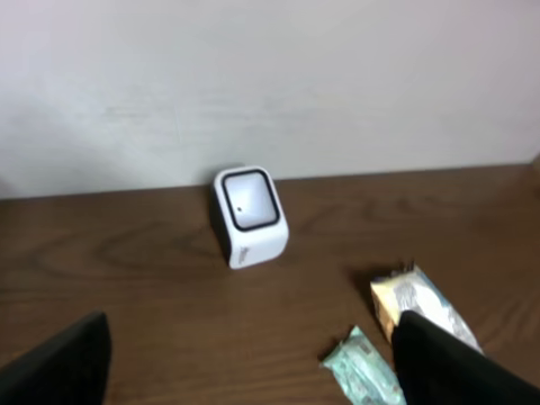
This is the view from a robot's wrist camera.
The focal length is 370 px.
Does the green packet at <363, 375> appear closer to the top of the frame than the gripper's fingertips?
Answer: No.
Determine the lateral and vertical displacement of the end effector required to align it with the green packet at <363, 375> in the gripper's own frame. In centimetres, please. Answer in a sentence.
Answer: In the gripper's own frame, pointing the fingers straight at the green packet at <363, 375> calls for a shift of 14.3 cm to the right and 31.3 cm down.
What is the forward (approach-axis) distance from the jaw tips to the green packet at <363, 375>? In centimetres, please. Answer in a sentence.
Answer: Counting only the direction the gripper points, the green packet at <363, 375> is ahead of the jaw tips by 23.7 cm.
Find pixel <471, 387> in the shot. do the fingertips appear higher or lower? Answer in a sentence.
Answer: The fingertips are higher in the shot.
